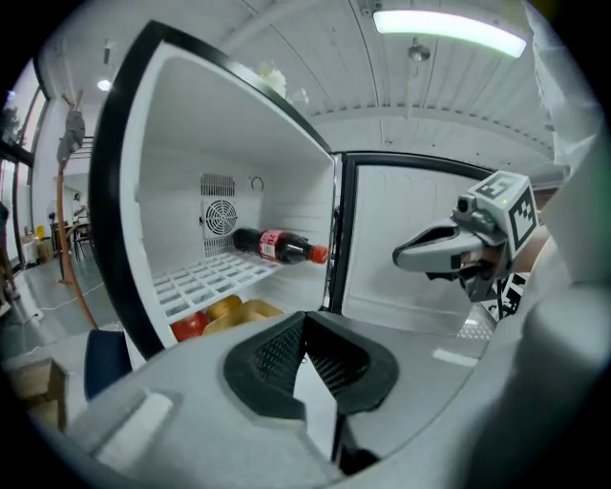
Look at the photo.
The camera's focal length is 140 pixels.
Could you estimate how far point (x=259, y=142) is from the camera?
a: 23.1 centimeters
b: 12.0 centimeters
a

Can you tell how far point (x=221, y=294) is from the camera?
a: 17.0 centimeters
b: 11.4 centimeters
a

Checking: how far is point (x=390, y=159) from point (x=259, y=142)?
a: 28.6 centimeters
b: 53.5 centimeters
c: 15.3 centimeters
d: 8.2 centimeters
a

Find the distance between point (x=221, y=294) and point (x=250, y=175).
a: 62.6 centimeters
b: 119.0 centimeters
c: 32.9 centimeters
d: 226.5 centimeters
c

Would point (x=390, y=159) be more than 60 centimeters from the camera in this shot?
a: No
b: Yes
a

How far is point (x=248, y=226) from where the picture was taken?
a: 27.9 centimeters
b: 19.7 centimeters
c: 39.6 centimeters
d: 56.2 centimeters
c

